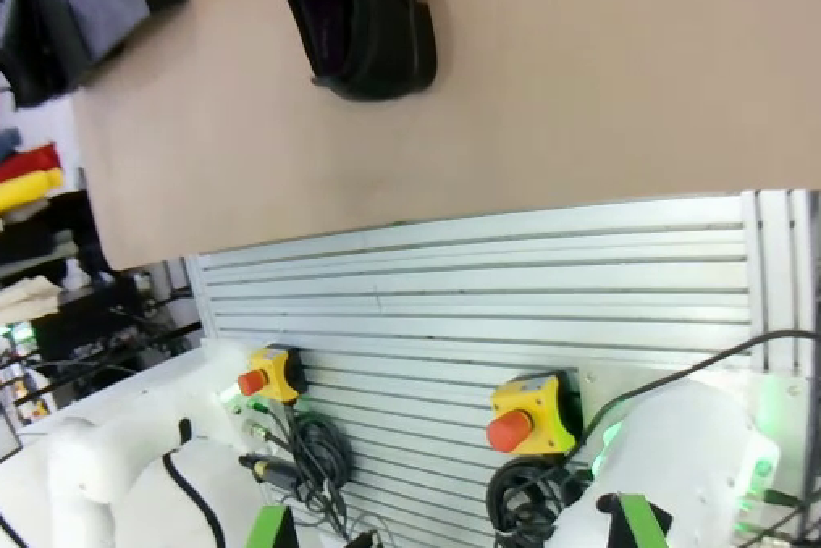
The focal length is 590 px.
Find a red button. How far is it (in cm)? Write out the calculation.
Location: (511, 427)
Edges: (490, 441), (531, 420)
Size in pixels = sqrt((531 - 490)^2 + (441 - 420)^2) = 46 px
Actual size: about 4.7 cm
Depth = focal length * actual size / size in pixels = 590 * 4.7 / 46 = 60.3 cm
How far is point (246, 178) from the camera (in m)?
0.65
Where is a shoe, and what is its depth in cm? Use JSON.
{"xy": [367, 31], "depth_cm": 37.8}
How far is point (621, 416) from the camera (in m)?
0.60
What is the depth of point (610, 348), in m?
0.60
